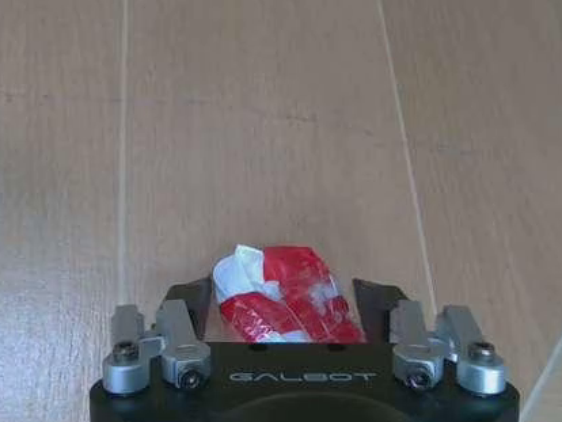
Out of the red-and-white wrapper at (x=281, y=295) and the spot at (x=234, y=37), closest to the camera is the red-and-white wrapper at (x=281, y=295).
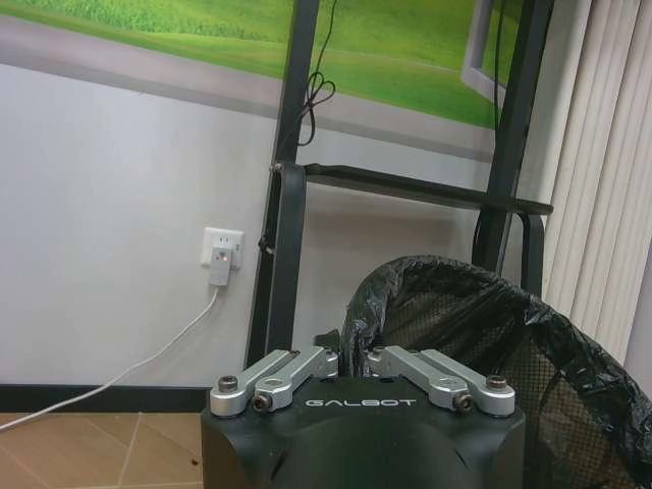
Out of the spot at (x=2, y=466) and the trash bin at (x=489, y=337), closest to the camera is the trash bin at (x=489, y=337).
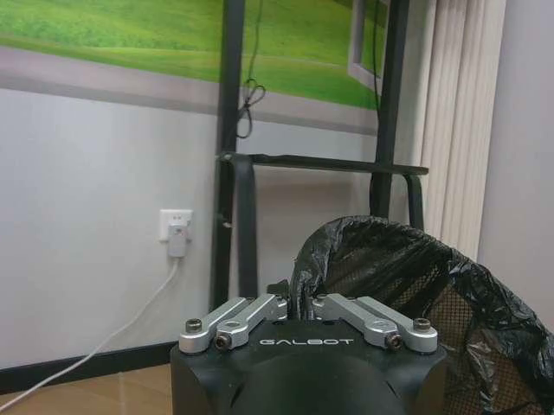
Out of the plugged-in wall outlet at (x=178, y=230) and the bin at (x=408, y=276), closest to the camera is the bin.
